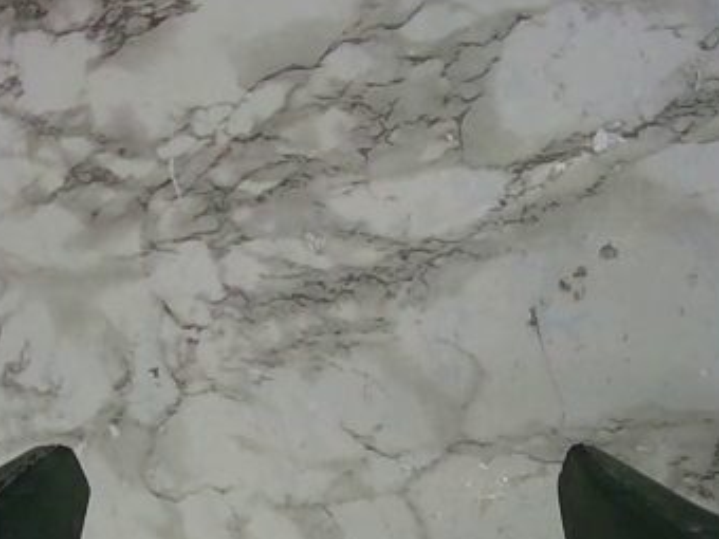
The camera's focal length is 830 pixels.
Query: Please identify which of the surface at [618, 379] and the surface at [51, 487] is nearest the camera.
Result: The surface at [51, 487]
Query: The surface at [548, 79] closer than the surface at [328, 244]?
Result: Yes
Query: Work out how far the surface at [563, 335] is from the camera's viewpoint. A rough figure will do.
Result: Roughly 12 inches
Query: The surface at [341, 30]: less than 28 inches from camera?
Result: Yes
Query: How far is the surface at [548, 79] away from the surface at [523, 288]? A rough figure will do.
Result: Roughly 3 inches
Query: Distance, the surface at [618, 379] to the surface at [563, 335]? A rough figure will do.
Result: Roughly 1 inch
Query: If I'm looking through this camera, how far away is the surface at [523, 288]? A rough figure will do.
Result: Roughly 12 inches
